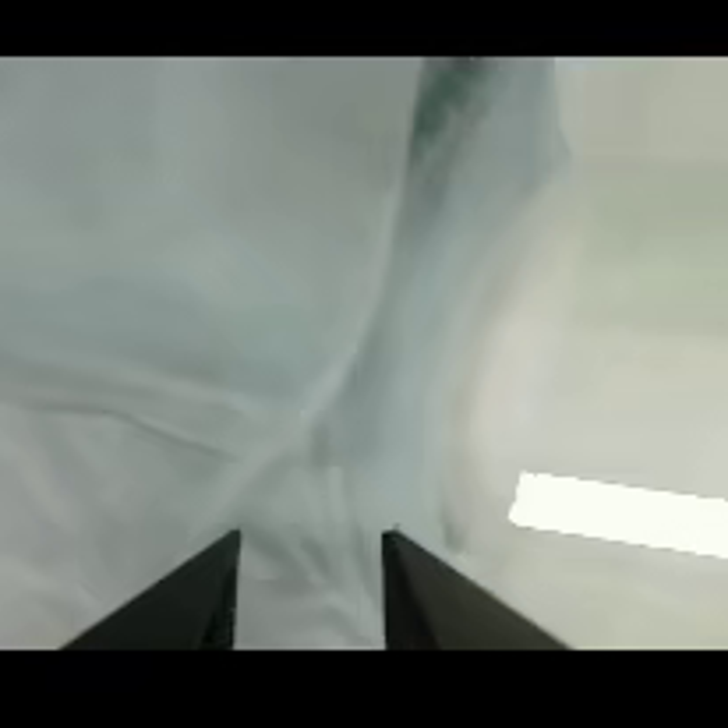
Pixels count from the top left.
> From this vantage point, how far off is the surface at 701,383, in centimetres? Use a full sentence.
The camera is separated from the surface at 701,383 by 21.2 centimetres.
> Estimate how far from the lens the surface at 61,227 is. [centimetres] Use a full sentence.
From where the picture was taken, the surface at 61,227 is about 20.1 centimetres away.
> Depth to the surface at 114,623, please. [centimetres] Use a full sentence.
In this image, the depth of the surface at 114,623 is roughly 13.5 centimetres.
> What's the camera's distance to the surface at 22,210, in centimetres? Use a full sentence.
The surface at 22,210 is at a depth of 19.9 centimetres.
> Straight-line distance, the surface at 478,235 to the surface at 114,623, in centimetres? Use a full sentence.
The distance from the surface at 478,235 to the surface at 114,623 is 11.8 centimetres.
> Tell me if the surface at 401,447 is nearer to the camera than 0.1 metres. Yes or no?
No
